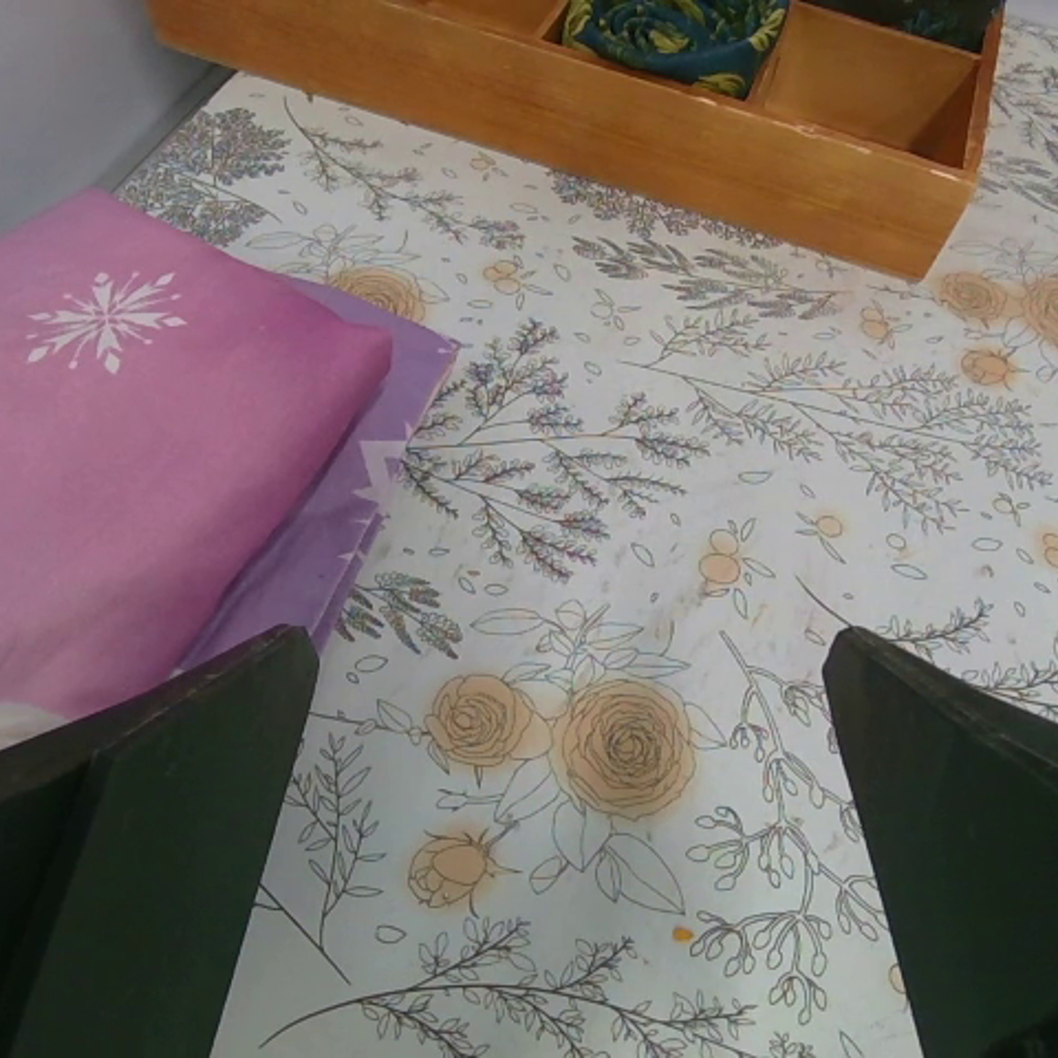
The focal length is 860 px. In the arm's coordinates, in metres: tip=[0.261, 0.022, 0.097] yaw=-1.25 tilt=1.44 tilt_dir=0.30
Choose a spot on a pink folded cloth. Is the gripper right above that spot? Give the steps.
Pink folded cloth: at (102, 441)
Going straight down, the gripper lands at: (536, 795)
Gap right in the picture ≈ -0.113 m
Gap up in the picture ≈ 0.070 m
Picture right, in the arm's axes = (cos(yaw), sin(yaw)) = (cos(-1.25), sin(-1.25)) = (0.315, -0.949)
Picture up, in the arm's axes = (-sin(yaw), cos(yaw)) = (0.949, 0.315)
Move = gap right × picture right + gap up × picture up = -0.113 × (0.315, -0.949) + 0.070 × (0.949, 0.315) = (0.031, 0.129) m
New position = tip + move = (0.261, 0.022) + (0.031, 0.129) = (0.292, 0.151) m
Length of the move = √(0.031² + 0.129²) = 0.133 m
Lined up (within 0.02 m)? 0.133 ≥ 0.02, so no
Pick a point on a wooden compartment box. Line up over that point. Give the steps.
Wooden compartment box: at (607, 113)
Going straight down, the gripper lands at: (536, 795)
Gap right in the picture ≈ 0.019 m
Gap up in the picture ≈ 0.253 m
Picture right, in the arm's axes = (cos(yaw), sin(yaw)) = (cos(-1.25), sin(-1.25)) = (0.315, -0.949)
Picture up, in the arm's axes = (-sin(yaw), cos(yaw)) = (0.949, 0.315)
Move = gap right × picture right + gap up × picture up = 0.019 × (0.315, -0.949) + 0.253 × (0.949, 0.315) = (0.246, 0.062) m
New position = tip + move = (0.261, 0.022) + (0.246, 0.062) = (0.507, 0.084) m
Length of the move = √(0.246² + 0.062²) = 0.254 m
Already lined up (within 0.02 m)? 0.254 ≥ 0.02, so no
